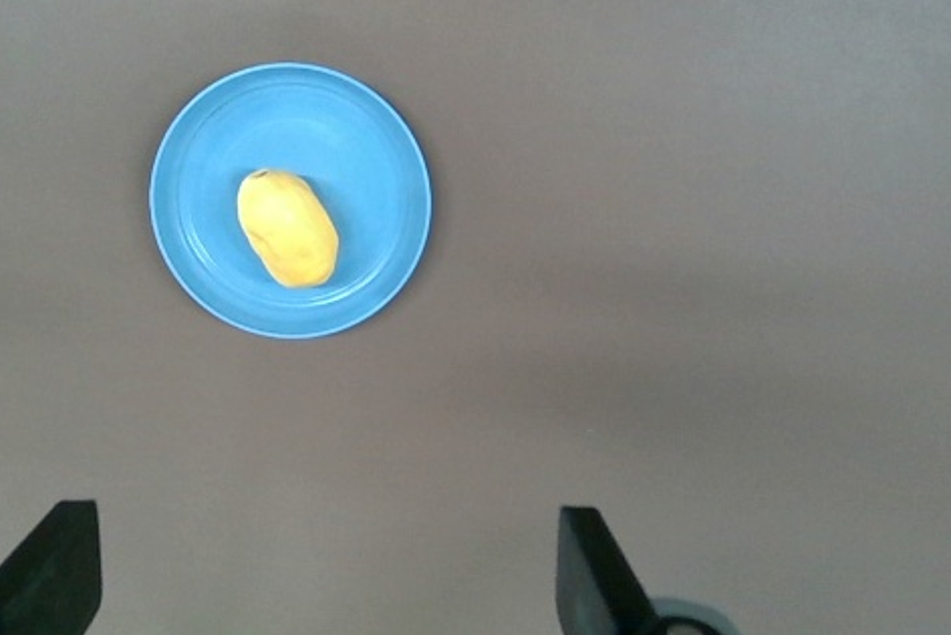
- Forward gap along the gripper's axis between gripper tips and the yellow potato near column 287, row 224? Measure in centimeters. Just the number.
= 36.6
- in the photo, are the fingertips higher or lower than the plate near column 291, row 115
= lower
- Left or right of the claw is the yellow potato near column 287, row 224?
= left
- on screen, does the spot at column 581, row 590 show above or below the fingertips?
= below
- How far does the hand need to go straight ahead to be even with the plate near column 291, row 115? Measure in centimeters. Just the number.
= 40.6
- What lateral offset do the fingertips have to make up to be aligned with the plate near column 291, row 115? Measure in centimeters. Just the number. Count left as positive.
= 5.4
